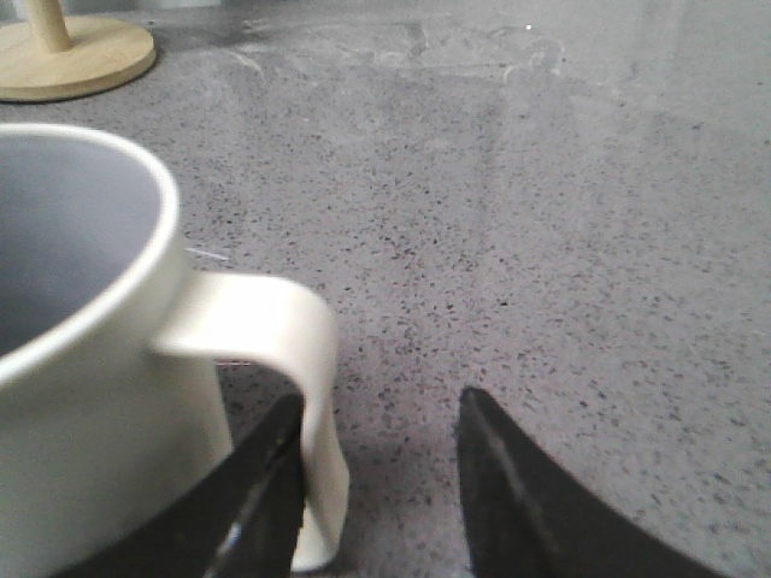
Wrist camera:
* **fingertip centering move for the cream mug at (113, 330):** left by 4.1 cm, up by 3.4 cm
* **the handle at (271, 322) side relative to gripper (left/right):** left
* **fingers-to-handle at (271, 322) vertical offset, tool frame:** up by 3.2 cm
